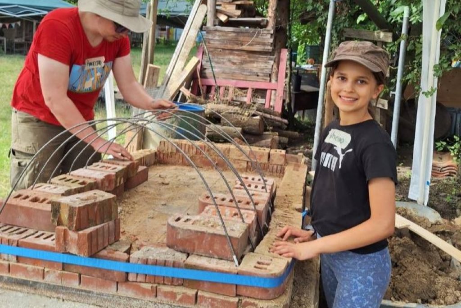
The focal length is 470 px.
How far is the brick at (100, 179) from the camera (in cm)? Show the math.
Edges: (70, 174), (115, 181)
Physical size ≈ 28.1 cm
Apparent size = √((115 − 70)² + (181 − 174)²) = 46 px
Depth = focal length × physical size / apparent size = 470 × 28.1 / 46 = 287.1 cm
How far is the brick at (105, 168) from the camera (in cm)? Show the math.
Edges: (93, 163), (123, 183)
Physical size ≈ 23.5 cm
Apparent size = √((123 − 93)² + (183 − 163)²) = 36 px
Depth = focal length × physical size / apparent size = 470 × 23.5 / 36 = 306.8 cm
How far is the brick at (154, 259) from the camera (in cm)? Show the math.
Edges: (129, 261), (183, 266)
Physical size ≈ 23.3 cm
Apparent size = √((183 − 129)² + (266 − 261)²) = 54 px
Depth = focal length × physical size / apparent size = 470 × 23.3 / 54 = 202.8 cm
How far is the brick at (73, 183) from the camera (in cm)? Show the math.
Edges: (51, 179), (96, 187)
Physical size ≈ 26.7 cm
Apparent size = √((96 − 51)² + (187 − 179)²) = 46 px
Depth = focal length × physical size / apparent size = 470 × 26.7 / 46 = 272.8 cm
